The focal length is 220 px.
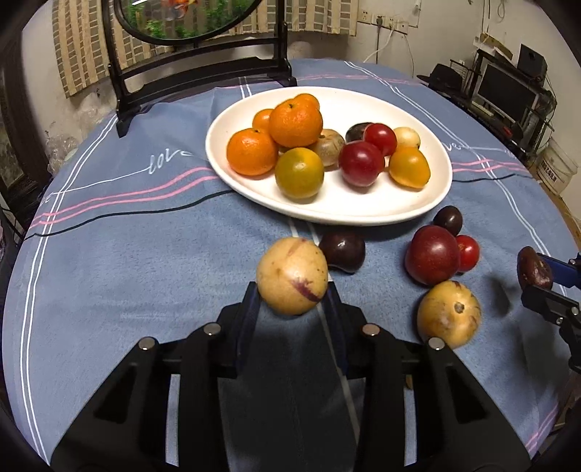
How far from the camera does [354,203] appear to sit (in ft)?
0.586

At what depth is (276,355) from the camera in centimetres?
11.4

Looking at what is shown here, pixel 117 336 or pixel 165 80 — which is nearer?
pixel 117 336

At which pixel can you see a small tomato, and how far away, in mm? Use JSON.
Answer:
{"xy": [467, 252], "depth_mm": 127}

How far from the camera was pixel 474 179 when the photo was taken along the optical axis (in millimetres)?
212

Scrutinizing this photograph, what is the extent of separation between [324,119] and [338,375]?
279 millimetres

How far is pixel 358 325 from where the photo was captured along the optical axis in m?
0.084

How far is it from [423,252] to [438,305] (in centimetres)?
3.6

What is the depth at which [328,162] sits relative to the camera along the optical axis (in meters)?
0.190

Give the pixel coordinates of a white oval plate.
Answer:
(363, 210)

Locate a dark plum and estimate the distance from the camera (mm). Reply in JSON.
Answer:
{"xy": [342, 250], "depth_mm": 133}

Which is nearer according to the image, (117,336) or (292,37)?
(117,336)

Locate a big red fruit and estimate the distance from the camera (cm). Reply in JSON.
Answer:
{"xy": [431, 254], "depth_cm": 11.9}

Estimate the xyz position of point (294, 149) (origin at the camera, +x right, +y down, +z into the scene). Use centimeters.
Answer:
(0.3, -6.0, 16.1)

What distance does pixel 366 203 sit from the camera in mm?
179

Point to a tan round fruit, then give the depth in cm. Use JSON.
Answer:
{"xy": [449, 314], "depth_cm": 9.8}

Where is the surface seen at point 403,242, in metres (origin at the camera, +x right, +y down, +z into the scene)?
(0.090, 0.010, 0.161)

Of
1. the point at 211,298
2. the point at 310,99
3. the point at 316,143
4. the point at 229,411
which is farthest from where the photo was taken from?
the point at 310,99

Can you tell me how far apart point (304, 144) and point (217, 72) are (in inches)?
13.48

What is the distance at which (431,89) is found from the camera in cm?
91.9

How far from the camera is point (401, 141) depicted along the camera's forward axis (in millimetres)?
191

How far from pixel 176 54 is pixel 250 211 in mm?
388
